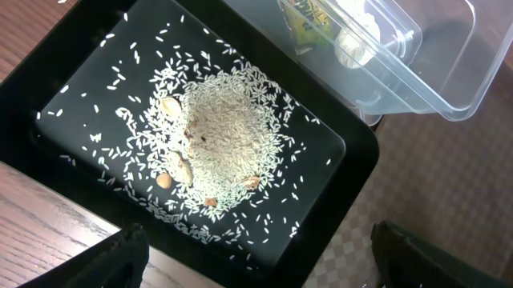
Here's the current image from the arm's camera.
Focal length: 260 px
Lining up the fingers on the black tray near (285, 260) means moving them 2.7 centimetres right and 14.4 centimetres down.
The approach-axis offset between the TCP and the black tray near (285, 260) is 10.9 centimetres.
